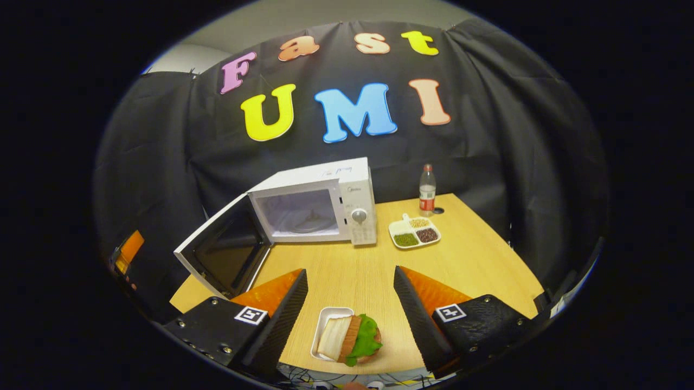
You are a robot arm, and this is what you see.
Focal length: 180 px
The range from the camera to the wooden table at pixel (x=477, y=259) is 352 millimetres.
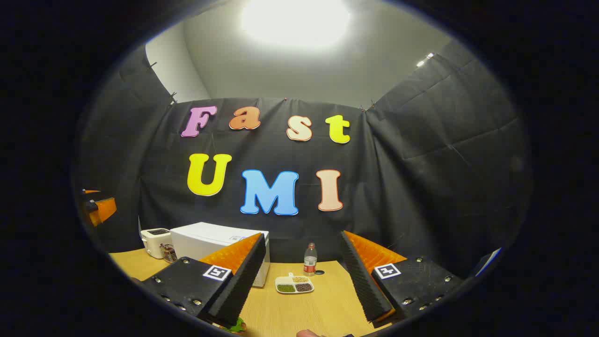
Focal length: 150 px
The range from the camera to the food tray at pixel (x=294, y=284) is 455 millimetres.
